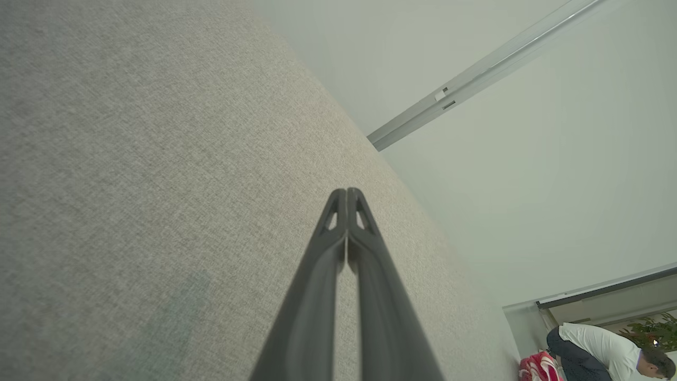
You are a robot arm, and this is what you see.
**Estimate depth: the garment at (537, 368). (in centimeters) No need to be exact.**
44 cm

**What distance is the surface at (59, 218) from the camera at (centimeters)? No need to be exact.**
11 cm

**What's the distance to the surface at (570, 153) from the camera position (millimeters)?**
691 mm

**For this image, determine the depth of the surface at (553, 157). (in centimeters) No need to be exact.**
71 cm

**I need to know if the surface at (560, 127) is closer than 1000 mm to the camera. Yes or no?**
yes

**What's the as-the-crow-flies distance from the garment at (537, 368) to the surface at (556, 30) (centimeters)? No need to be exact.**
69 cm

